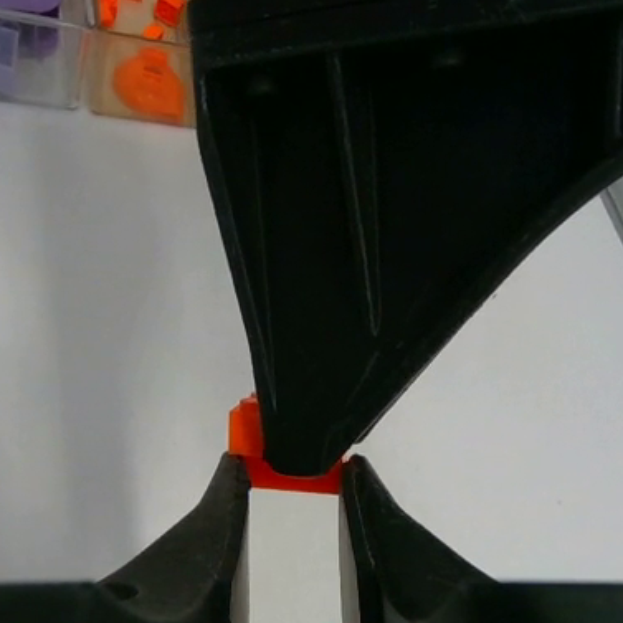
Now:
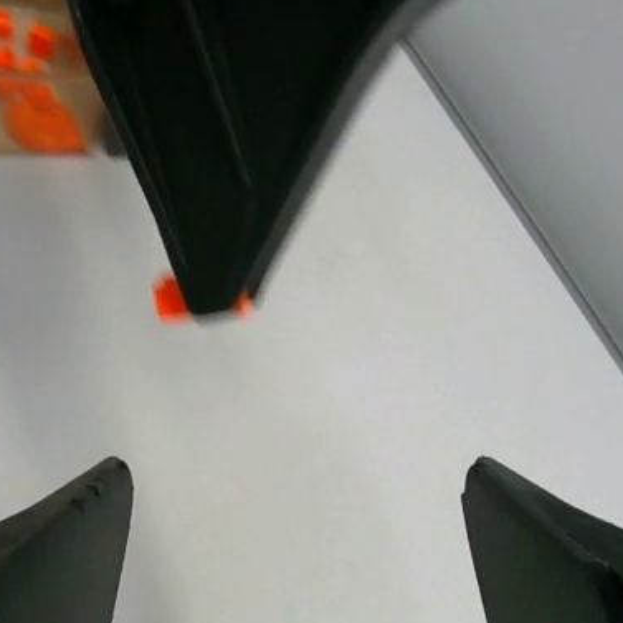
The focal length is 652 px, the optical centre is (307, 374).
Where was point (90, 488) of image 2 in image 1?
on the gripper
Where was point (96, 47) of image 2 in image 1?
moved
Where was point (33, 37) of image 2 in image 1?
[162, 1]
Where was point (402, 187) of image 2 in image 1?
hidden
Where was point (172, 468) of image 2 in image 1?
hidden
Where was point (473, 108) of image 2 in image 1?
hidden
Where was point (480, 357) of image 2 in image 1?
[560, 393]
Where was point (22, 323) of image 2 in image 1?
[106, 287]
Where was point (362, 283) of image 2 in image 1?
hidden
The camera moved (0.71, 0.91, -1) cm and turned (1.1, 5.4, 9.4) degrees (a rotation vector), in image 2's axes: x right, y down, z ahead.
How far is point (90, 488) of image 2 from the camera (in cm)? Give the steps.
Match in image 1: it moves with the camera, so can't triangulate
Depth ≈ 12.4 cm
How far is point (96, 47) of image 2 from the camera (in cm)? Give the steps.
Match in image 1: it moved, so can't triangulate
Depth ≈ 13.3 cm
